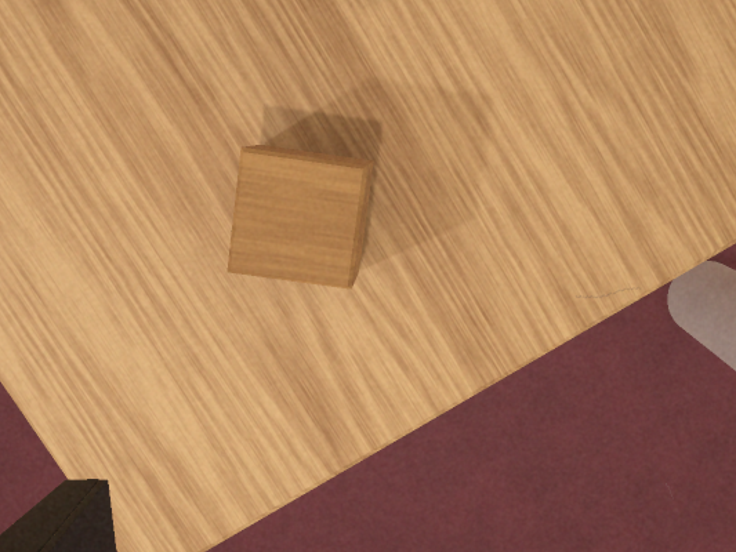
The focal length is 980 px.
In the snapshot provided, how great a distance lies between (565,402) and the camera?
117.1 cm

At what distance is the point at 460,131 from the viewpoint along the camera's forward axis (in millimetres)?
339

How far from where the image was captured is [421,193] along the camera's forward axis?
0.343 m

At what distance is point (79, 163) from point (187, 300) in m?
0.060

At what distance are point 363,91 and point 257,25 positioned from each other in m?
0.042

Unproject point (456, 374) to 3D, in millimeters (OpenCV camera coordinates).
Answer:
(32, 36, 352)

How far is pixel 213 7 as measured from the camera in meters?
0.337

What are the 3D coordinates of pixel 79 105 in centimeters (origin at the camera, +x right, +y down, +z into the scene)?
(-9.9, -5.9, 34.5)

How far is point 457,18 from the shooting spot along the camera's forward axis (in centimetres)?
33.3

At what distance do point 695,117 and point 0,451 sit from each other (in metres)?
1.079

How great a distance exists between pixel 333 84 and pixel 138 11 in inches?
2.76

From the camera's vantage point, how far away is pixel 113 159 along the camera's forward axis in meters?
0.347

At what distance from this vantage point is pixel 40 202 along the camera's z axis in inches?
13.82

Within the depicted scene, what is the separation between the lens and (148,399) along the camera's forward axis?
360mm
